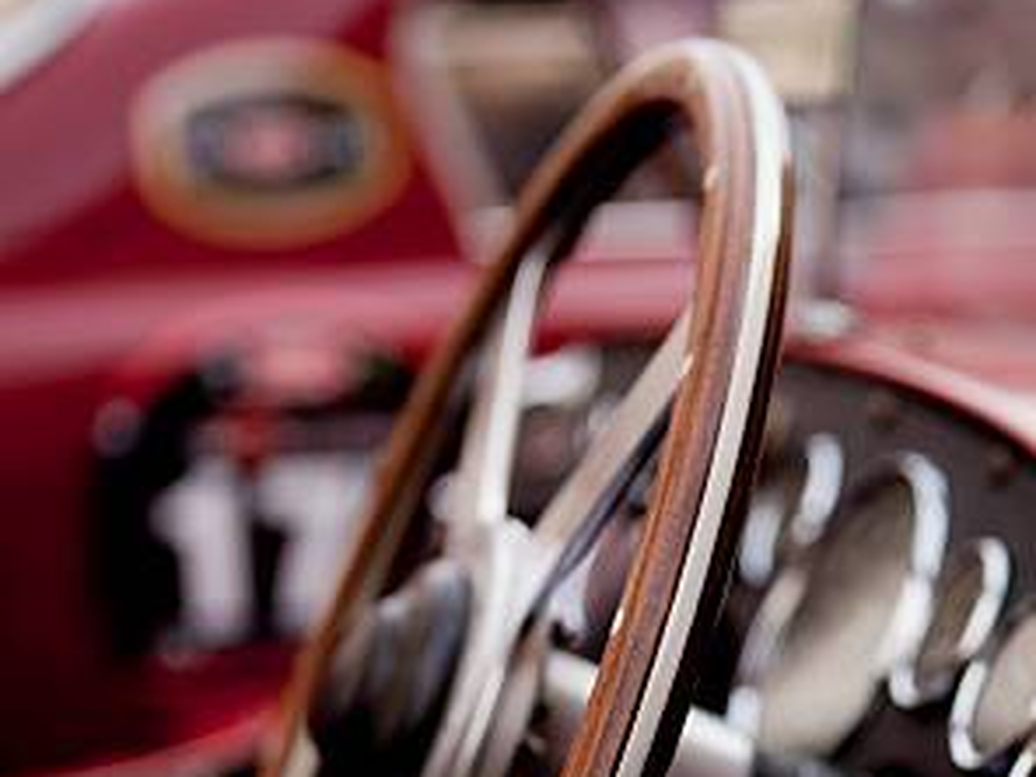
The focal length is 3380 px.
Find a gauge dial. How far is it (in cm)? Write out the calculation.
Position in the image: (845, 614)
Endpoints: (768, 747), (932, 467)
Span in pixels = sqrt((932 - 768)**2 + (747 - 467)**2) = 324 px
True span ~ 10.9 cm
Depth = focal length * true span / span in pixels = 3380 * 10.9 / 324 = 113.7 cm
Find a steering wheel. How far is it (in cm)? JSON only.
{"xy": [456, 743], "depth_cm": 94.7}
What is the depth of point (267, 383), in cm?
165.0
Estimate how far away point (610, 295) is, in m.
1.70
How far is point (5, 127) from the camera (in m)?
1.68
